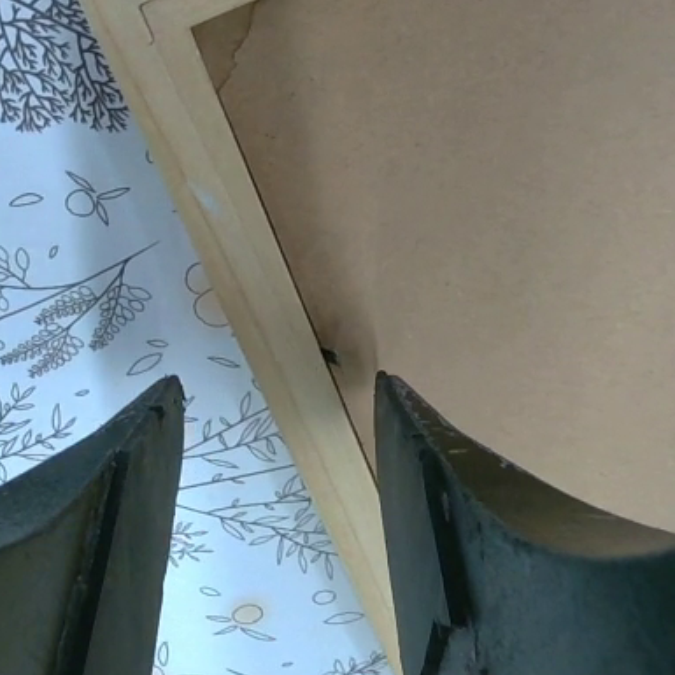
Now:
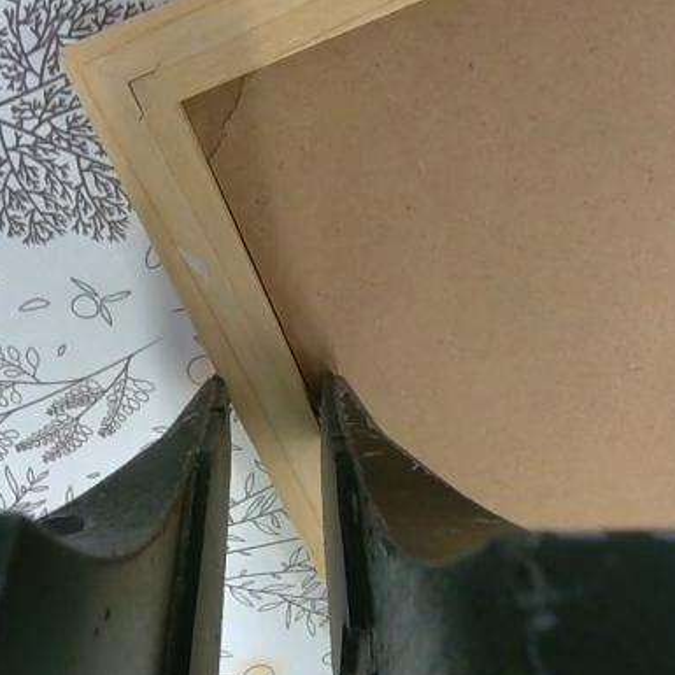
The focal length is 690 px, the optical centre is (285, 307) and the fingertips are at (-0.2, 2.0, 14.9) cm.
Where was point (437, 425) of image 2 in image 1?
[443, 370]
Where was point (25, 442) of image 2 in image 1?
[11, 354]
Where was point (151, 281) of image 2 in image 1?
[151, 177]
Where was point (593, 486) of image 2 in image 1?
[594, 433]
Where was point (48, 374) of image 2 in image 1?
[38, 278]
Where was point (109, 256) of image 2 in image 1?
[108, 148]
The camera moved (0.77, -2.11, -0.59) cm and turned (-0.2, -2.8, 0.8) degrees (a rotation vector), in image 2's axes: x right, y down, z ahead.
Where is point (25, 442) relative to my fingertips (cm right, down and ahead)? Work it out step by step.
Match in image 1: (11, 354)
Lens distortion: small
Corrected for the turn = (11, 354) rotated by (0.2, 2.8, -0.8) degrees = (50, 354)
Disparity in y = 354 - 442 = -88 px
Pixels from centre = 354 - 307 = 47 px
Depth = (focal length * move down - pixels from centre * move ahead) / disparity = (690 * (-2.11) - 47 * (-0.59)) / (-88) = (-1455.9 - (-27.73)) / (-88) = -1428.17 / (-88) = 16.2 cm
Right of the camera = (x - centre x) * depth / focal length = (25 - 285) * 16.2 / 690 = -6.1 cm
Down from the camera = (y - centre y) * depth / focal length = (442 - 307) * 16.2 / 690 = 3.2 cm
From the fingertips = (right, down, depth) - fingertips = (-6.1, 3.2, 16.2) - (-0.2, 2.0, 14.9) = (-5.9, 1.2, 1.3) cm
Between the fingers? no
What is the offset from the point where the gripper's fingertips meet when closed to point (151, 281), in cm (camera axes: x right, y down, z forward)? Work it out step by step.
Match in image 1: (151, 177)
Lens distortion: small
Corrected for the turn = (151, 177) rotated by (0.2, 2.8, -0.8) degrees = (184, 177)
Disparity in y = 177 - 281 = -104 px
Pixels from centre = 177 - 307 = -130 px
Depth = (focal length * move down - pixels from centre * move ahead) / disparity = (690 * (-2.11) - (-130) * (-0.59)) / (-104) = (-1455.9 - 76.7) / (-104) = -1532.6 / (-104) = 14.7 cm
Right of the camera = (x - centre x) * depth / focal length = (151 - 285) * 14.7 / 690 = -2.9 cm
Down from the camera = (y - centre y) * depth / focal length = (281 - 307) * 14.7 / 690 = -0.6 cm
From the fingertips = (right, down, depth) - fingertips = (-2.9, -0.6, 14.7) - (-0.2, 2.0, 14.9) = (-2.7, -2.6, -0.2) cm
Between the fingers? no
